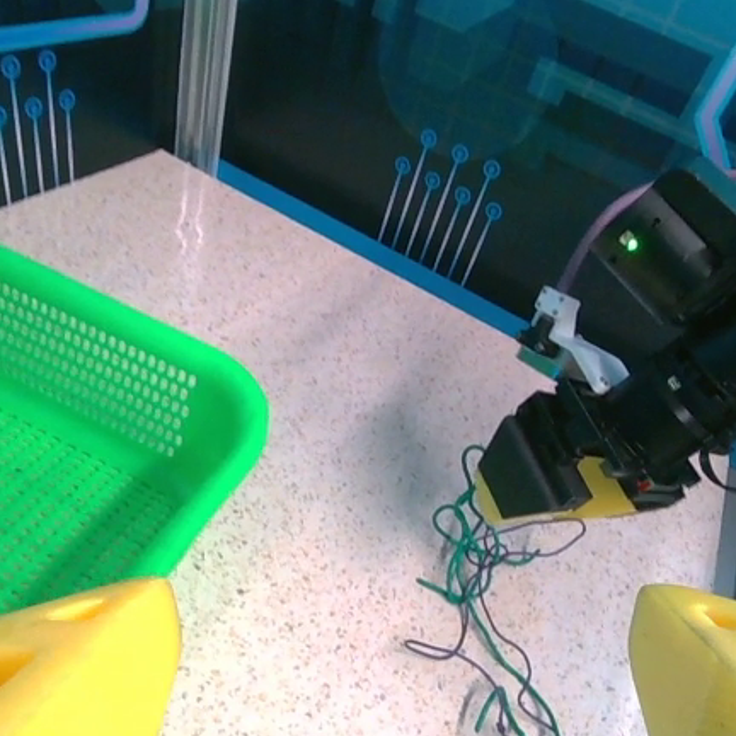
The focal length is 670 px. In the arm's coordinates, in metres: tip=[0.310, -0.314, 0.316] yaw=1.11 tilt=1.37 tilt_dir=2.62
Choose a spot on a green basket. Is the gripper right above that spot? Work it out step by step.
Green basket: pixel (217, 392)
Spot straight below the gripper: below the image
Error right in the image ≈ -0.063 m
Error up in the image ≈ 0.252 m
Image right, in the arm's axes = (cos(yaw), sin(yaw)) = (cos(1.11), sin(1.11)) = (0.445, 0.896)
Image up, in the arm's axes = (-sin(yaw), cos(yaw)) = (-0.896, 0.445)
Move = error right × image right + error up × image up = -0.063 × (0.445, 0.896) + 0.252 × (-0.896, 0.445) = (-0.254, 0.056) m
Goal = tip + move = (0.310, -0.314) + (-0.254, 0.056) = (0.056, -0.258) m
Distance to move = √((-0.254)² + 0.056²) = 0.260 m
Lined up (within 0.02 m)? 0.260 ≥ 0.02, so no
